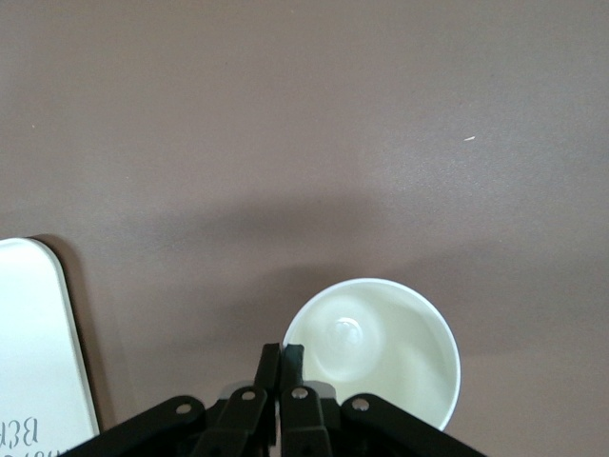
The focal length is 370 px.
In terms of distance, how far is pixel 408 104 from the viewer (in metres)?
0.237

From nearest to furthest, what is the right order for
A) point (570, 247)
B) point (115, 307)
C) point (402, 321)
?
1. point (402, 321)
2. point (570, 247)
3. point (115, 307)

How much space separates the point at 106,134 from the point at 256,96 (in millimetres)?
119

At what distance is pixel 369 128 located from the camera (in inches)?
9.53

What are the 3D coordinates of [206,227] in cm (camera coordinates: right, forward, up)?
(-7.3, 26.7, 0.2)

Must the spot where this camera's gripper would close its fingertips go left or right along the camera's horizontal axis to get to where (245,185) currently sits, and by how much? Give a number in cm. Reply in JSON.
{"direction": "left", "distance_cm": 3.3}

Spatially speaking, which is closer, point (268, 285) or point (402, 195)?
point (402, 195)

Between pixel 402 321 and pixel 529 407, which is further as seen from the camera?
pixel 529 407

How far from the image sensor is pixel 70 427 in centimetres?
29.6

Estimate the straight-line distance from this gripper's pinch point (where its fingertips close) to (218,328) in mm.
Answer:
121

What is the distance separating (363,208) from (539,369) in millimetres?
154

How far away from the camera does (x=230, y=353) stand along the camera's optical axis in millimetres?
271

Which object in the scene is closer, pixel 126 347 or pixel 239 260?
pixel 239 260

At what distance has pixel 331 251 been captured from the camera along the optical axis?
0.830ft

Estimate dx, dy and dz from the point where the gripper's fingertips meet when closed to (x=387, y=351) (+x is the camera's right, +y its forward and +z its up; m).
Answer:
(0.057, 0.048, -0.010)

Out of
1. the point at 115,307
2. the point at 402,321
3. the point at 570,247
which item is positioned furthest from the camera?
the point at 115,307

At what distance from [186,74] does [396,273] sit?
20.1cm

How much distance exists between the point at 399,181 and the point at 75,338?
27.3cm

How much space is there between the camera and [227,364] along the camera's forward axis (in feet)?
0.894

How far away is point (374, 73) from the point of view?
9.40 inches

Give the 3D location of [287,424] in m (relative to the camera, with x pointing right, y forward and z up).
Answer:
(-0.005, 0.100, -0.053)

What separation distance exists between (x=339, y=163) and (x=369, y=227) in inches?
1.87

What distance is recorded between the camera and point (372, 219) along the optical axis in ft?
0.810

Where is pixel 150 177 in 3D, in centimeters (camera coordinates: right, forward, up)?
(-11.5, 27.0, 3.9)

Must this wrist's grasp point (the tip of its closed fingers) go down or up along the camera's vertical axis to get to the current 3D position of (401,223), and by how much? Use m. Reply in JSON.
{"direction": "up", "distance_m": 0.064}

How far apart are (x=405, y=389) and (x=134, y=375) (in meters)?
0.211

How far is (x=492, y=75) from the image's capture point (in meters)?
0.227
